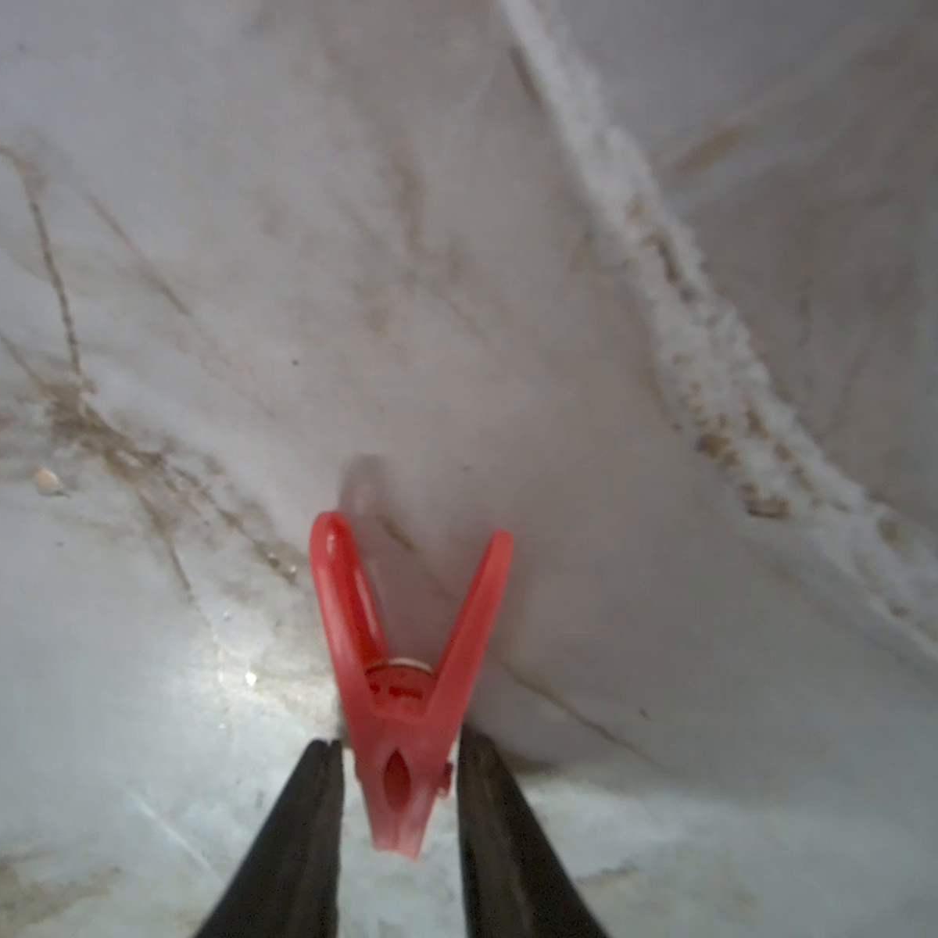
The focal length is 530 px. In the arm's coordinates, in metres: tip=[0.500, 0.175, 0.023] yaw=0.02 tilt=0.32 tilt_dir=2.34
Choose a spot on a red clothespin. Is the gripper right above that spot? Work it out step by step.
Red clothespin: pixel (395, 705)
Where the gripper would land: (406, 766)
Gap right in the image ≈ 0.000 m
Gap up in the image ≈ 0.018 m
Image right, in the arm's axes = (cos(yaw), sin(yaw)) = (cos(0.02), sin(0.02)) = (1.000, 0.020)
Image up, in the arm's axes = (-sin(yaw), cos(yaw)) = (-0.020, 1.000)
Move = gap right · image right + gap up · image up = 0.000 · (1.000, 0.020) + 0.018 · (-0.020, 1.000) = (0.000, 0.018) m
Target = tip + move = (0.500, 0.175) + (0.000, 0.018) = (0.500, 0.193) m
Length of the move = √(0.000² + 0.018²) = 0.018 m
Lined up (within 0.02 m)? 0.018 < 0.02, so yes
